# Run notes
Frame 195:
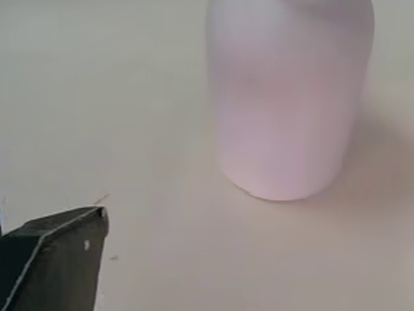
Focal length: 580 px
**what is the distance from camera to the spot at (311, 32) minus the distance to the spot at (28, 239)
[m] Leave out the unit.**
0.152

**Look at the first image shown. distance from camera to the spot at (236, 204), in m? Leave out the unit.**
0.309

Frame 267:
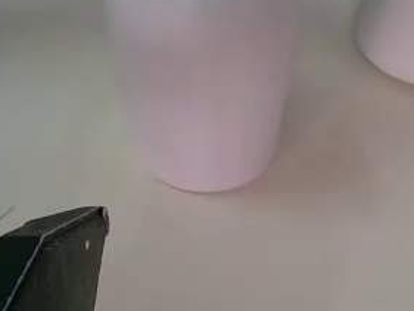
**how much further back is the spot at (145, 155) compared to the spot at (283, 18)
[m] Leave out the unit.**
0.061

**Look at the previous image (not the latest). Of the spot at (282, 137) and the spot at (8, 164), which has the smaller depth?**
spot at (282, 137)

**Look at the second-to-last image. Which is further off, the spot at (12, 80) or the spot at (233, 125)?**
spot at (12, 80)

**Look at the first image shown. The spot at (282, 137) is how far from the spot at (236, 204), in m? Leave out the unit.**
0.056

